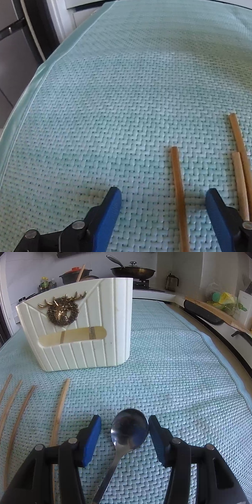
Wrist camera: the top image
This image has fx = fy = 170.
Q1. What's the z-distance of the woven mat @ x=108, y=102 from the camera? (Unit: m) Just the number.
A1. 0.177

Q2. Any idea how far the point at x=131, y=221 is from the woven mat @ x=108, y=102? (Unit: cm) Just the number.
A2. 11.5

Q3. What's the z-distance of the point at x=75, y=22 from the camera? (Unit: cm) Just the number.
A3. 59.0

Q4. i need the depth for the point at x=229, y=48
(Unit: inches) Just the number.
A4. 8.7

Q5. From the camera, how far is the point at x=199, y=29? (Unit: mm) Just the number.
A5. 269

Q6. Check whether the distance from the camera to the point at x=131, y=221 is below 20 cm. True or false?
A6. True

